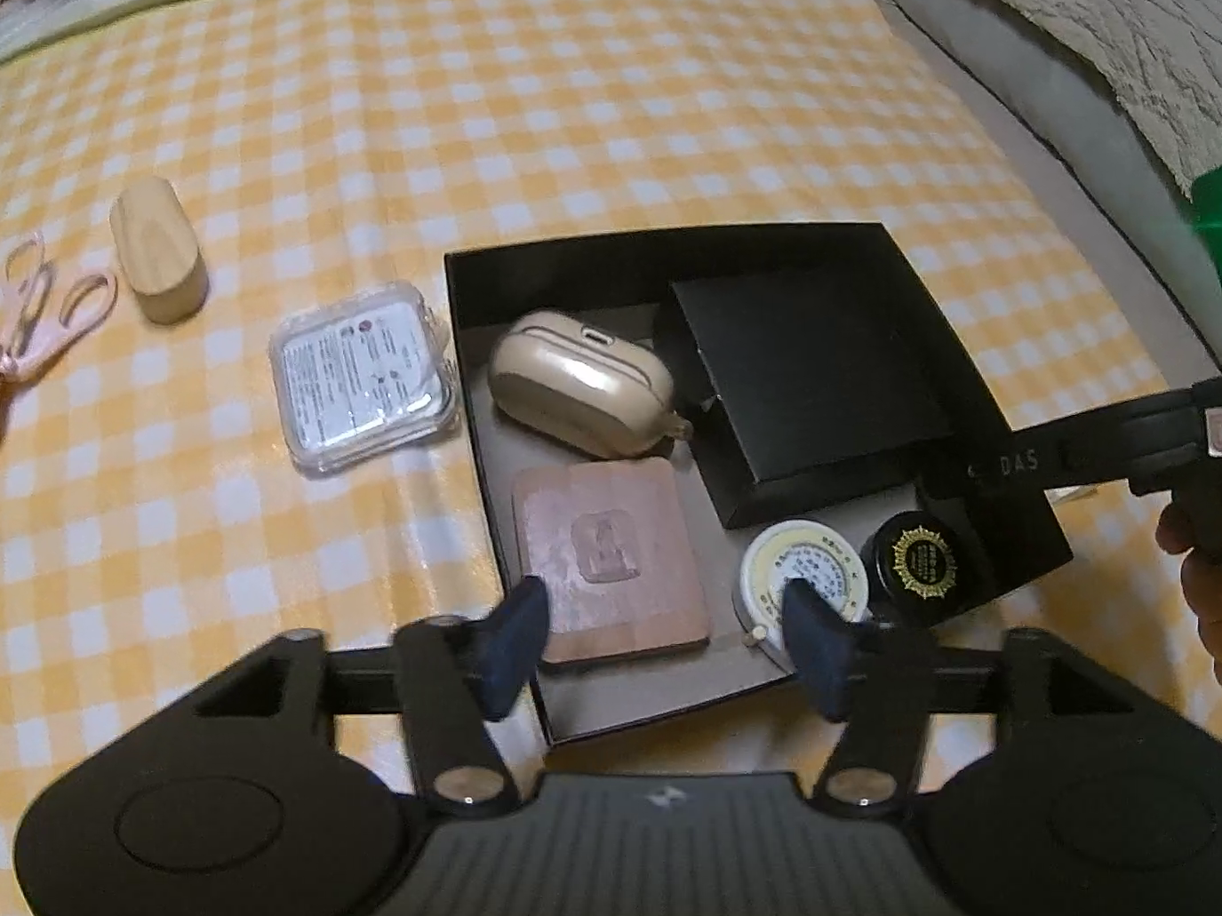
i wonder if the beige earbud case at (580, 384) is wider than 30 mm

Yes.

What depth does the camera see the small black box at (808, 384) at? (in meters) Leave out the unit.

0.26

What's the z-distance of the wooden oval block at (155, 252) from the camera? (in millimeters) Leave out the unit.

238

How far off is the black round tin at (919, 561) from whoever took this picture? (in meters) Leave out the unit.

0.26

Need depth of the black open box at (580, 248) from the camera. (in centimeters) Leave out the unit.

25

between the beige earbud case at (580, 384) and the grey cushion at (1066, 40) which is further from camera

grey cushion

